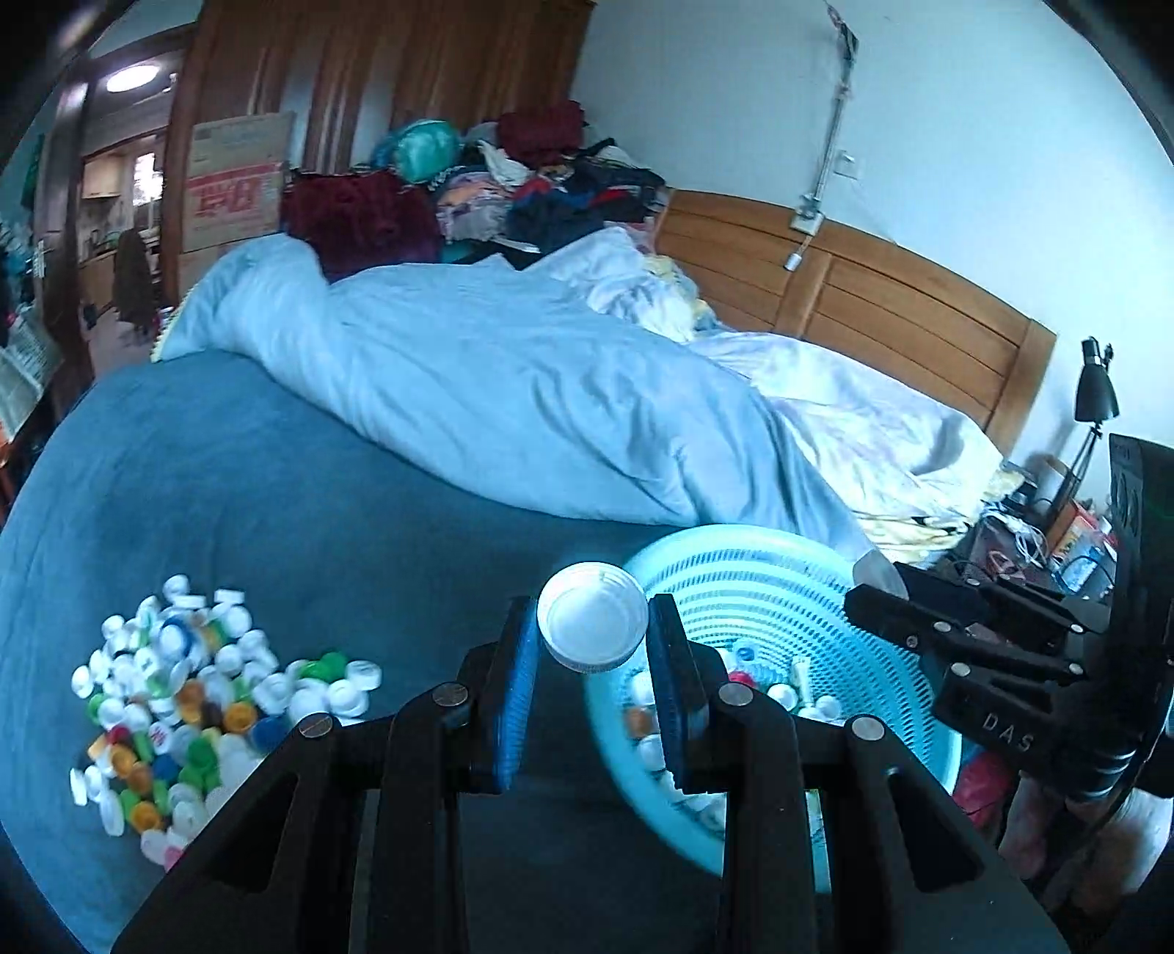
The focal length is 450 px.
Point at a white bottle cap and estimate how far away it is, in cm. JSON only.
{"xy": [591, 618], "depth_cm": 12.0}
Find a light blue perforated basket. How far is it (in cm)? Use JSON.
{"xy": [771, 580], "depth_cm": 45.7}
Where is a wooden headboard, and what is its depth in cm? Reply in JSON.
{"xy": [881, 301], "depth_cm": 96.7}
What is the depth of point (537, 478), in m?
0.607
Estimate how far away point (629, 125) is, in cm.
144.6
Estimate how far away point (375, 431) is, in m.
0.603
